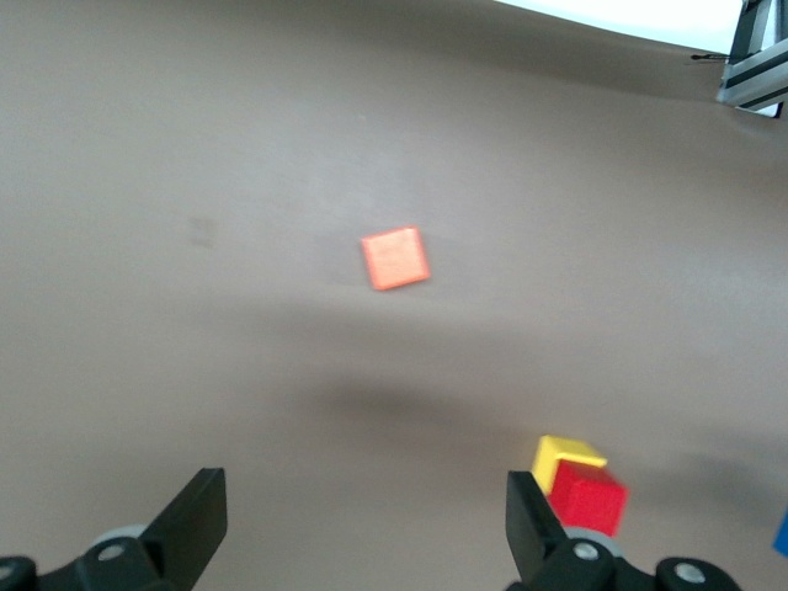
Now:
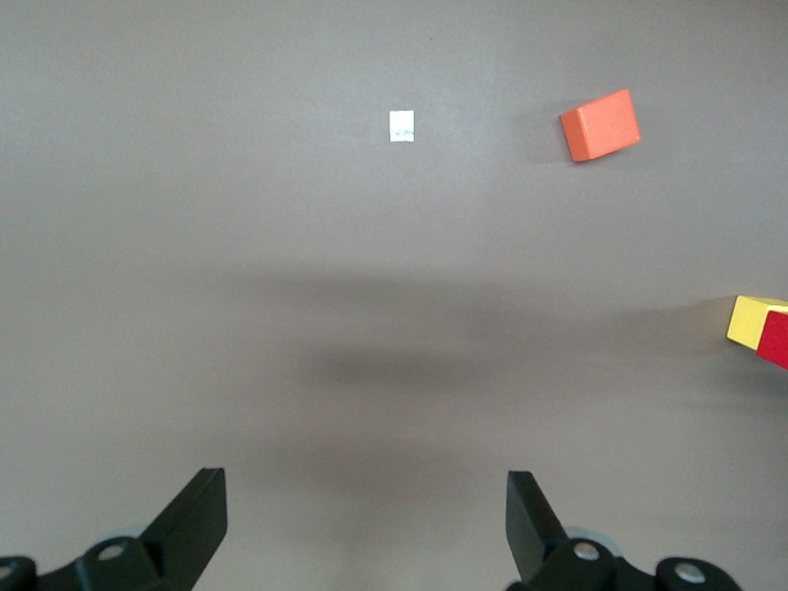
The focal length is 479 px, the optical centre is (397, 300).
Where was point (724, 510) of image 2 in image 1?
out of view
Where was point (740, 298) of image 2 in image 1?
[547, 438]
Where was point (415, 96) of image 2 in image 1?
[219, 206]
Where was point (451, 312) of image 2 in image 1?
[246, 426]
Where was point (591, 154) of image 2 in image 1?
[382, 285]
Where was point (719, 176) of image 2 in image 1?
[522, 314]
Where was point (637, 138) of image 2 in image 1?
[426, 274]
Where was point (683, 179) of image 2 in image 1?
[487, 313]
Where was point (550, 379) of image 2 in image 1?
[350, 505]
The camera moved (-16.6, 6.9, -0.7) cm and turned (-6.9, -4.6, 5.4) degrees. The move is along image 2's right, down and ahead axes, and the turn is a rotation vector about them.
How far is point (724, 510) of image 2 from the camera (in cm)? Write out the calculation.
Match in image 1: out of view, so can't triangulate
Estimated depth ~ 57.9 cm
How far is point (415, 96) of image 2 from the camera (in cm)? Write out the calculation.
Match in image 1: (219, 206)
Lens distortion: small
Corrected for the turn = (219, 206) rotated by (6.9, 4.6, -5.4) degrees = (246, 164)
Disparity in x = 246 - 415 = -169 px
Pixels from centre = 246 - 397 = -151 px
Depth = (focal length * move right - pixels from centre * move ahead) / disparity = (479 * (-16.6) - (-151) * (-0.7)) / (-169) = (-7951.4 - 105.7) / (-169) = -8057.1 / (-169) = 47.7 cm
